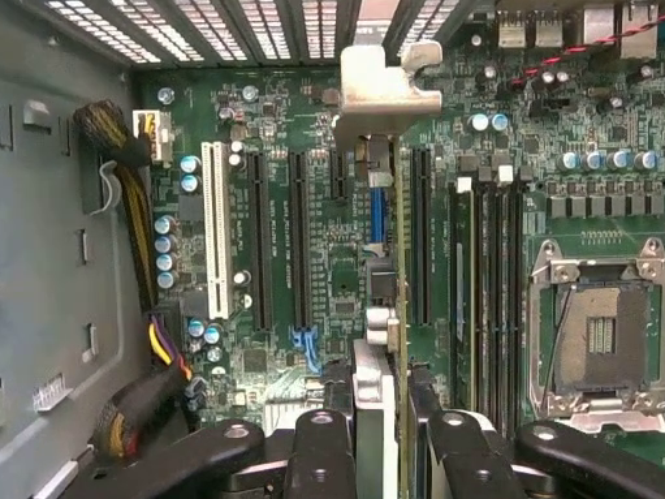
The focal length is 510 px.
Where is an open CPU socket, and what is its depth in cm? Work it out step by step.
Pixel: (599, 338)
Endpoints: (599, 258), (599, 430)
Size in pixels = 430 - 258 = 172 px
Real size ≈ 8.9 cm
Distance = focal length · real size / size in pixels = 510 · 8.9 / 172 = 26.4 cm
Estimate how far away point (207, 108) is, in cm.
25.4
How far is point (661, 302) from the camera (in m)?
0.268
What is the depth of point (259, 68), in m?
0.254
